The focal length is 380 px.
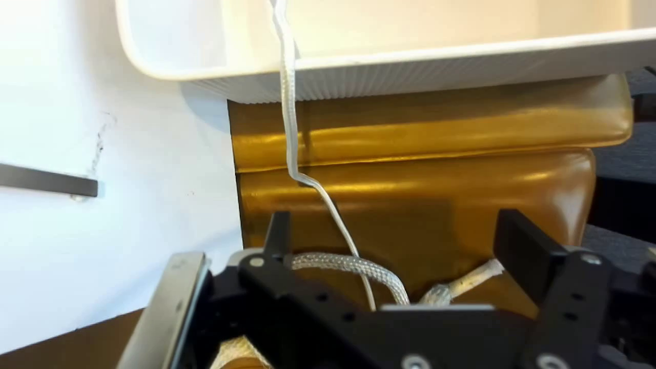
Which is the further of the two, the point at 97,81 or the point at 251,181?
the point at 251,181

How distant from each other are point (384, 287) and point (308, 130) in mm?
171

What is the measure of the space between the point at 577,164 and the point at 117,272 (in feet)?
1.27

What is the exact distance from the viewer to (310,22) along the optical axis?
345 millimetres

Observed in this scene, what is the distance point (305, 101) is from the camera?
0.35 metres

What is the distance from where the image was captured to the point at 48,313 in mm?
178

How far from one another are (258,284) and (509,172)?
1.050 feet

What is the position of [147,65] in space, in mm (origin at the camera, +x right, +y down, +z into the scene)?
(-98, -65, 204)

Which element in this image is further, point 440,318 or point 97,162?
point 97,162

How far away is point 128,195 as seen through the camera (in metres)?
0.23

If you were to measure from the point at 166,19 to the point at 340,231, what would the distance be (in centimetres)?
22.8

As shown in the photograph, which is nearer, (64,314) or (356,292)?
(64,314)

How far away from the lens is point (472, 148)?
35.5 cm

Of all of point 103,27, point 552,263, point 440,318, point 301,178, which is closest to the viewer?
point 440,318

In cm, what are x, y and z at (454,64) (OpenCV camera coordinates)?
(7.3, -7.0, 21.6)

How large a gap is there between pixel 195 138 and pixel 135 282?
4.55 inches

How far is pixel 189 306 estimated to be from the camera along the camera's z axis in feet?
0.31

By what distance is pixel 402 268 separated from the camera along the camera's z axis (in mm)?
375

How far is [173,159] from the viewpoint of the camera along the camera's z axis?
0.870 ft

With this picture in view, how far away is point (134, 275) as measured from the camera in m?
0.23

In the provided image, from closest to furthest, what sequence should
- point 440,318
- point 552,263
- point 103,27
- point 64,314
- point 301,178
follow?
point 440,318, point 552,263, point 64,314, point 103,27, point 301,178

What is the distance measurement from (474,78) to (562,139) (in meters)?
0.14

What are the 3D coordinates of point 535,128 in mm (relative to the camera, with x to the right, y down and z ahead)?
(196, -54, 355)
